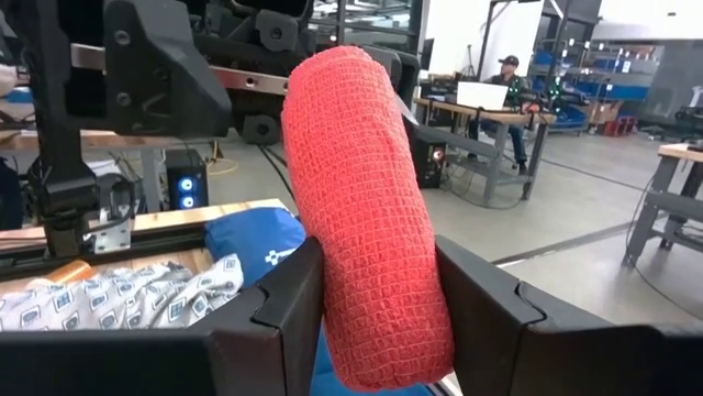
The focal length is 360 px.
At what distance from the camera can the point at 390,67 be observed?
20.9 centimetres

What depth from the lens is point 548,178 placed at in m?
3.987

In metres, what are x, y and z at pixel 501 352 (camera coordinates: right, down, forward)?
(0.027, 0.028, 0.063)

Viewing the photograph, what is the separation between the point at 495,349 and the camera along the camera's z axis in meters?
0.066

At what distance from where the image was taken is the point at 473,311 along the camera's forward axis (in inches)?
2.88

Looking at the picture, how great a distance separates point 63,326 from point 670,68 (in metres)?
7.193

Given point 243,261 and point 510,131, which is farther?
point 510,131

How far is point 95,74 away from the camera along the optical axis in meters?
0.155

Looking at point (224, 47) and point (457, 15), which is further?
point (457, 15)

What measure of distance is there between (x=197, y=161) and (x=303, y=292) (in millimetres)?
2448

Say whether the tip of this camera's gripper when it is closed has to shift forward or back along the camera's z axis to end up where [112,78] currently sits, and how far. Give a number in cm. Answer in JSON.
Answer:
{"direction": "forward", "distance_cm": 3.7}

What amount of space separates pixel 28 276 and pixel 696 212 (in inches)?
111.62

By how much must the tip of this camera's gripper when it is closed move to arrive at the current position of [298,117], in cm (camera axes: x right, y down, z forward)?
(-2.6, -4.3, 0.0)

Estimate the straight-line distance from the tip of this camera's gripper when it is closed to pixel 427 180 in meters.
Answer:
3.471

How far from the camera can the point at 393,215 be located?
0.304 feet

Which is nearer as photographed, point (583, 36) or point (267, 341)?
point (267, 341)

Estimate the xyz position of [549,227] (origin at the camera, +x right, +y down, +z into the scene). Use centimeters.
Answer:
(159.6, 24.7, 283.1)

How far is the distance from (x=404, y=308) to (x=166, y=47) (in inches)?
4.98

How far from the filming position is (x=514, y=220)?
2.912 metres

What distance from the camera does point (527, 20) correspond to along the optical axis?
13.538 feet

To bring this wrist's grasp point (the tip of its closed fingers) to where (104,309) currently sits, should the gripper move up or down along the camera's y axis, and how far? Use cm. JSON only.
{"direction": "down", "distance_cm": 10.0}

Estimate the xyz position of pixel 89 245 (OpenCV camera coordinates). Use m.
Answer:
(-0.433, 0.082, 0.586)

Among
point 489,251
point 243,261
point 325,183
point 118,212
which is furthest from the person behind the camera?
point 489,251

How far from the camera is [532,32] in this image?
4.165 metres

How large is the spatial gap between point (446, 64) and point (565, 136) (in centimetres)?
266.4

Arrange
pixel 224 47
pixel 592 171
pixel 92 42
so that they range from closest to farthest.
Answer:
pixel 92 42, pixel 224 47, pixel 592 171

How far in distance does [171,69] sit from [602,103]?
6.851 m
